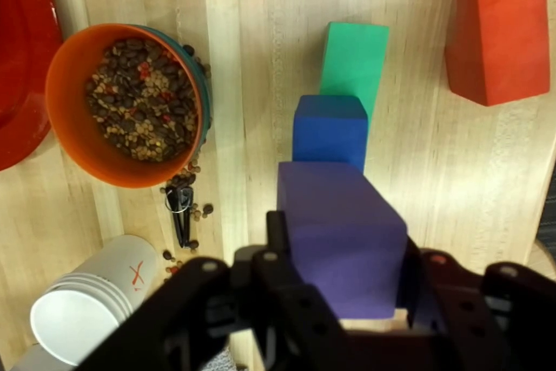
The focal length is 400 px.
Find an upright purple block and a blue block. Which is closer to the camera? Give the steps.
Upright purple block: pixel (346, 254), depth ≈ 13.1 cm
Blue block: pixel (329, 130), depth ≈ 19.4 cm
Compare the depths: 13.1 < 19.4
Closer: upright purple block
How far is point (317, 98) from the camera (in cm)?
24.4
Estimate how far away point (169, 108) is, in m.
0.311
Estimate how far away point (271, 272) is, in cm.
11.5
